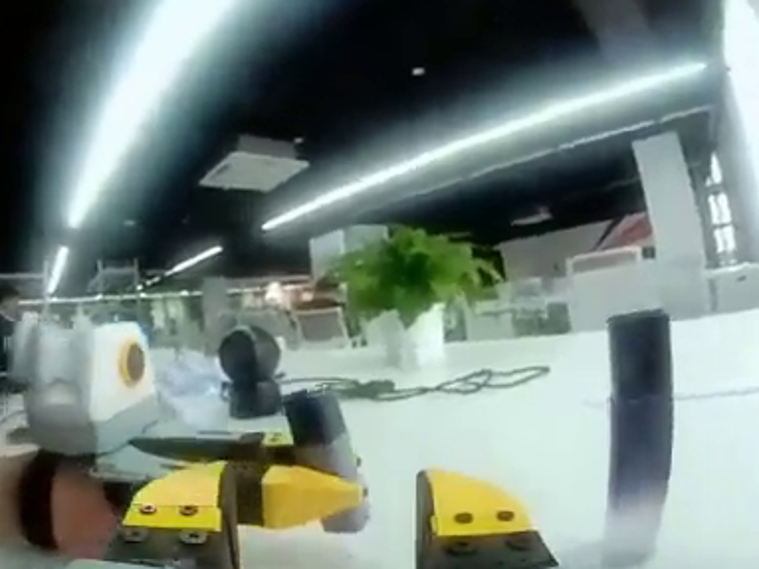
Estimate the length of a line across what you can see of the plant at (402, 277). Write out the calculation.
Real size ≈ 29.5 cm
Edge pixels: (350, 302), (470, 246)
Size in the image = √((470 − 350)² + (302 − 246)²) = 132 px
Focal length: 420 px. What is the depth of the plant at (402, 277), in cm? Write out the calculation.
Depth = focal length × real size ÷ size in the image = 420 × 29.5 ÷ 132 = 93.9 cm
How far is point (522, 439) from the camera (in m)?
0.345
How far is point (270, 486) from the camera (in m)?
0.170
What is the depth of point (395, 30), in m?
2.479
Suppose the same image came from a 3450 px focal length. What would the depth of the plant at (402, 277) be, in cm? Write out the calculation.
Depth = focal length × real size ÷ size in the image = 3450 × 29.5 ÷ 132 = 771.0 cm
